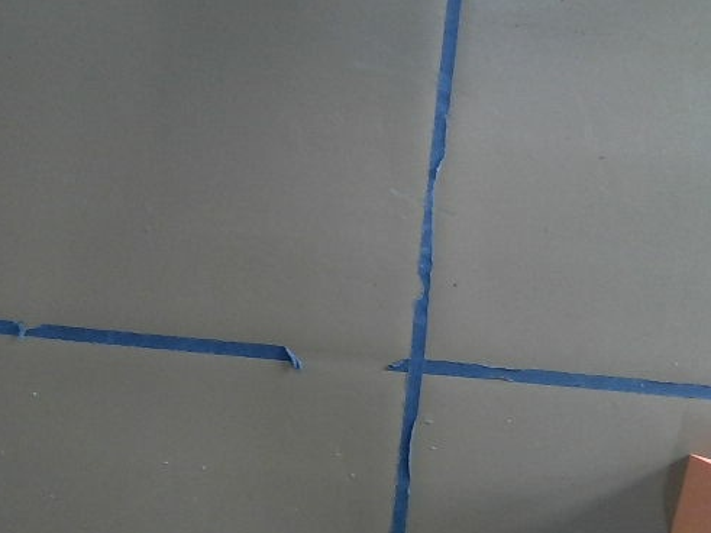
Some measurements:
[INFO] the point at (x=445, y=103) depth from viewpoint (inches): 18.2
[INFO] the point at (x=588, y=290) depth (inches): 17.8
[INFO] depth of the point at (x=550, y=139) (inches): 18.1
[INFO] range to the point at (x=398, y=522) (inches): 17.5
